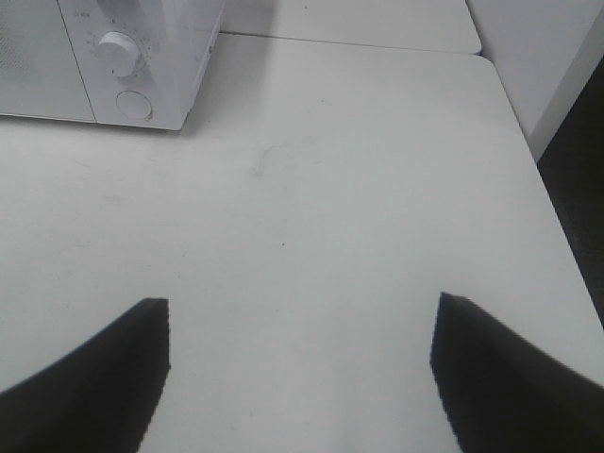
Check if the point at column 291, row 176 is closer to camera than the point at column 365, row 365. no
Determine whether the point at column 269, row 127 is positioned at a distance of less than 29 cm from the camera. no
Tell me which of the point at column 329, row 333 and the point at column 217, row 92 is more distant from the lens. point at column 217, row 92
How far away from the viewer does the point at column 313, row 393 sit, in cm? 35.6
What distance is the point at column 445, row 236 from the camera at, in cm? 46.8
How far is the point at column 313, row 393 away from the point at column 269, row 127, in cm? 31.6
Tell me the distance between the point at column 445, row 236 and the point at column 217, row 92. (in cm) 33.4
